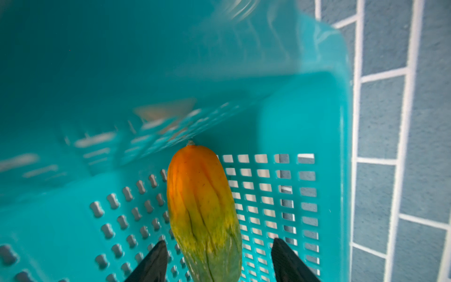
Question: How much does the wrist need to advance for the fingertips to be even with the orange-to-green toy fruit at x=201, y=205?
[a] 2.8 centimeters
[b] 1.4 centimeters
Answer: b

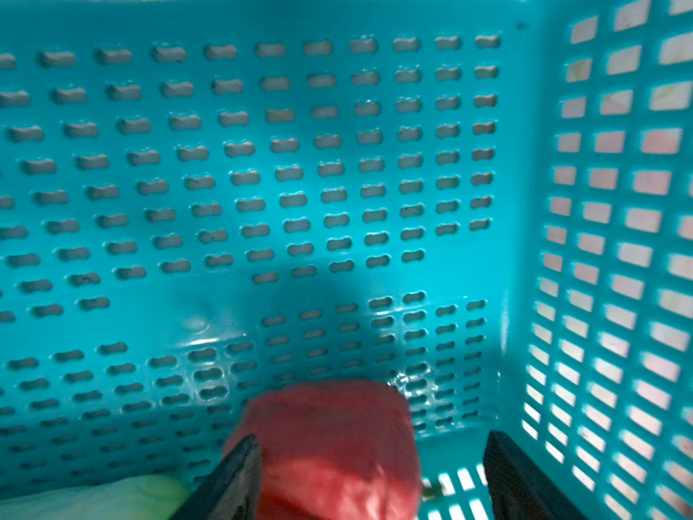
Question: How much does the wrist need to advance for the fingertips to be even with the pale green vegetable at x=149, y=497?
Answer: 1.1 centimeters

